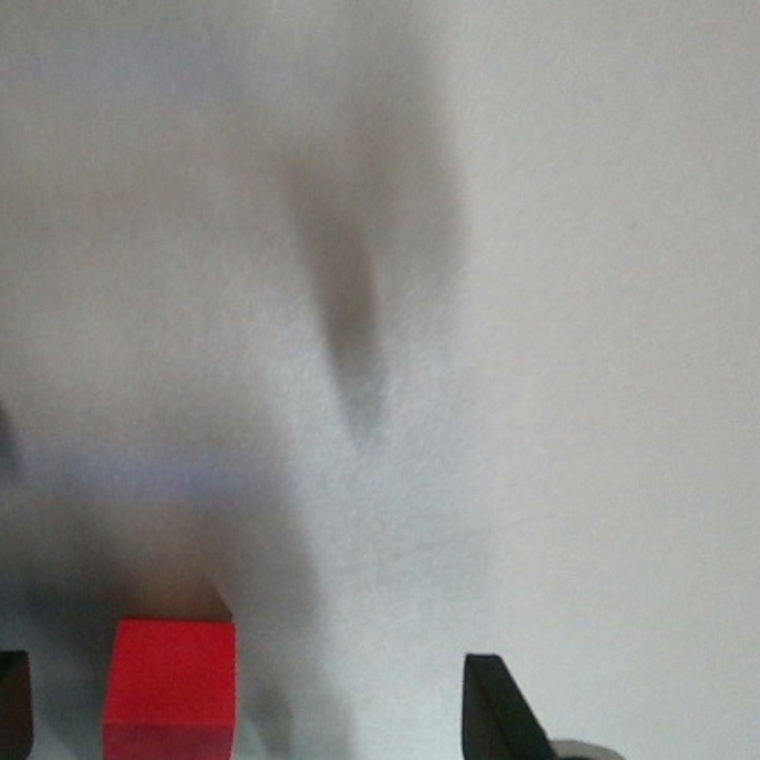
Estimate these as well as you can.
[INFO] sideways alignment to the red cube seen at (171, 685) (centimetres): left: 2.2
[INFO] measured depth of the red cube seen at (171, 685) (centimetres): 19.2
